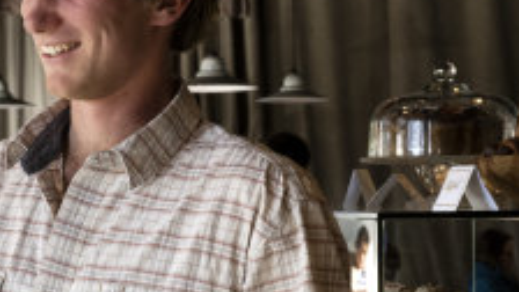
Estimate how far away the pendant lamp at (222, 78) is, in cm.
856.2
